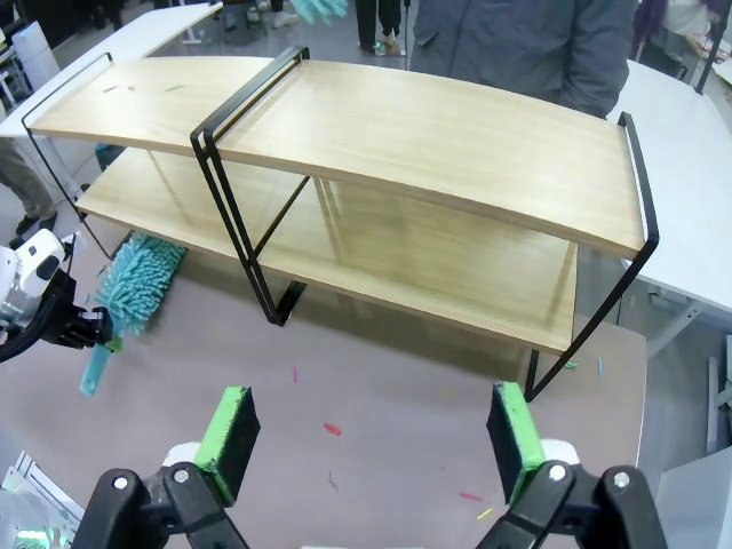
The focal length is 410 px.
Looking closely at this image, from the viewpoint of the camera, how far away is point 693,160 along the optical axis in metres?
0.85

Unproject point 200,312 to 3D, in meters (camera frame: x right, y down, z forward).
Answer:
(-0.281, 0.051, 0.663)

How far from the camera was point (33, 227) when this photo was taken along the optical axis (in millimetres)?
1645

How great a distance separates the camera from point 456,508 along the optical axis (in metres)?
0.48

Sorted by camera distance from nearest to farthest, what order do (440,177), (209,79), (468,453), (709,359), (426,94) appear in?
(440,177), (426,94), (209,79), (468,453), (709,359)

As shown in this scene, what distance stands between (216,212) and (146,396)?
313mm

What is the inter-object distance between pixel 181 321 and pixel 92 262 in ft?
0.97

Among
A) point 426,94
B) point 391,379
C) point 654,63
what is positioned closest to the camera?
point 426,94

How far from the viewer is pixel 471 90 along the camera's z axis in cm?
40.8

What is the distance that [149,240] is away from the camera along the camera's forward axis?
25.57 inches

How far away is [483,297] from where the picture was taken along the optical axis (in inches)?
18.60

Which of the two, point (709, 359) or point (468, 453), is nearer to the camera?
point (468, 453)

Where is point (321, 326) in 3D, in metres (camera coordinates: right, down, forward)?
(-0.069, 0.068, 0.642)

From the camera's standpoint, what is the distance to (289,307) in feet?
2.18

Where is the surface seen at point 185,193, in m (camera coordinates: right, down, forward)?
(-0.284, -0.140, 0.599)

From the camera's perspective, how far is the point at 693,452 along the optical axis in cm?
104.5

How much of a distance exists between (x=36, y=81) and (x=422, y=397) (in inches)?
123.21

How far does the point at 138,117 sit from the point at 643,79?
1.52 metres

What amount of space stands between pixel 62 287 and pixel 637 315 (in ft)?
5.58

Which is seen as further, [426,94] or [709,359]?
[709,359]

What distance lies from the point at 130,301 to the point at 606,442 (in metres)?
0.76

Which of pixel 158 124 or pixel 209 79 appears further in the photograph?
pixel 209 79

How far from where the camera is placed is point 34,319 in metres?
0.38
